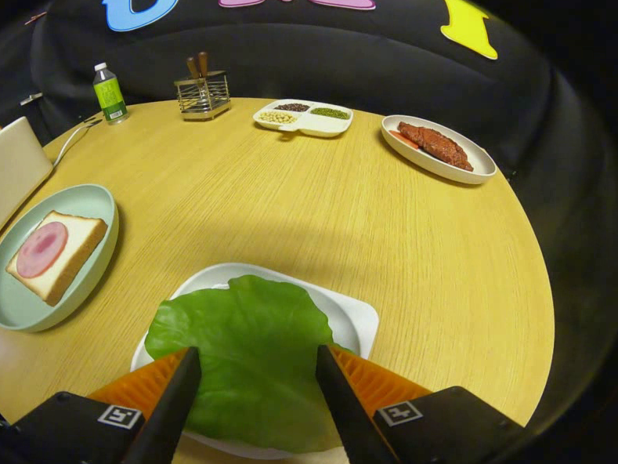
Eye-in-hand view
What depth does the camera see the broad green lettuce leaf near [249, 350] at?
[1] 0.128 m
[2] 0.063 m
[1]

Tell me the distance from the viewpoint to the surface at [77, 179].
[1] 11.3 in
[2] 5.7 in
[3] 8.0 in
[1]

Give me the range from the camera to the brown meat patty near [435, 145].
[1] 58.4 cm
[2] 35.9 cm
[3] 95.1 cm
[2]

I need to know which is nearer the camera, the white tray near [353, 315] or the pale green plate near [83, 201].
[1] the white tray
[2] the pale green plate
[1]

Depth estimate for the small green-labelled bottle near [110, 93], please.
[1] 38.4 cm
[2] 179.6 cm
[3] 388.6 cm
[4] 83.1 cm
[1]

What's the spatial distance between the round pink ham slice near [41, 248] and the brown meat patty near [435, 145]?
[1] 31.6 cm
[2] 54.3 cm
[2]

